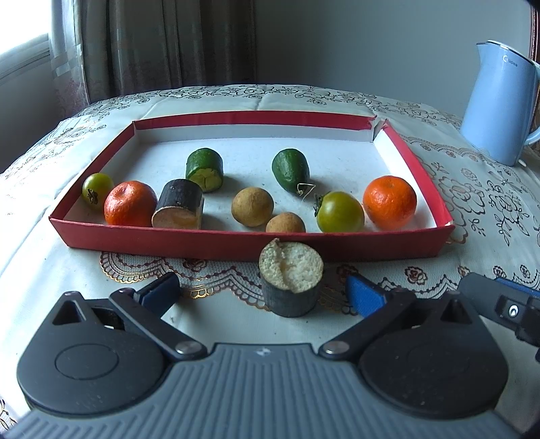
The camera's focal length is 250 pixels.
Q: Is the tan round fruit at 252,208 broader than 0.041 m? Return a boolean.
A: false
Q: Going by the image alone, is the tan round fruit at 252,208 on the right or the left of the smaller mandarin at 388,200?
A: left
